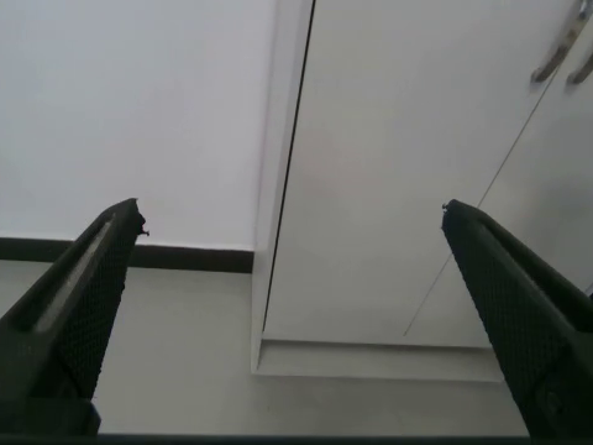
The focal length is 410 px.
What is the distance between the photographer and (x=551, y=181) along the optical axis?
1.704ft

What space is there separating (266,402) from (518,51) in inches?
26.57

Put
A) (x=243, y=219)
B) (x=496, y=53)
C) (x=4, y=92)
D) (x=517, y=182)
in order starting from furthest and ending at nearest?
(x=243, y=219), (x=4, y=92), (x=517, y=182), (x=496, y=53)

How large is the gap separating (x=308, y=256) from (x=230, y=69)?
34.2 cm

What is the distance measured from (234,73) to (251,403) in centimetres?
59.7

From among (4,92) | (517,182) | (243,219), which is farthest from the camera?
(243,219)

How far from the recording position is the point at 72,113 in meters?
0.683

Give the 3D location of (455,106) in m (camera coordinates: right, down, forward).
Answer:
(0.164, -0.121, 0.439)

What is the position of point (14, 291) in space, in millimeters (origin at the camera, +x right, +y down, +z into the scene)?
(-612, 148, 818)

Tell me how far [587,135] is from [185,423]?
732 mm

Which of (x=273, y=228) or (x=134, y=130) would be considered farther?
(x=134, y=130)

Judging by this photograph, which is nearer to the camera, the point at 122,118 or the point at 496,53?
the point at 496,53

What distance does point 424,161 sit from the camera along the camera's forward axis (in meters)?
0.479

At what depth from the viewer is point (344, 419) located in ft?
2.518

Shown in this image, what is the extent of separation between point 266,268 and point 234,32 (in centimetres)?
37.3

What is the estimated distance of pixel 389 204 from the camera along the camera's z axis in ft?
1.696

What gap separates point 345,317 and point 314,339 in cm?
8.1

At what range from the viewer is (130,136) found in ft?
2.367

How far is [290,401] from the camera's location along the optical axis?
2.532 ft

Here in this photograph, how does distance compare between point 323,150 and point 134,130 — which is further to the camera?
point 134,130

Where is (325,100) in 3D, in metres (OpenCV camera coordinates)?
(0.028, -0.123, 0.414)

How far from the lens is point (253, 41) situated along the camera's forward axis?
64.3cm

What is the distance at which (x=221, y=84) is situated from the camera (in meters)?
0.682
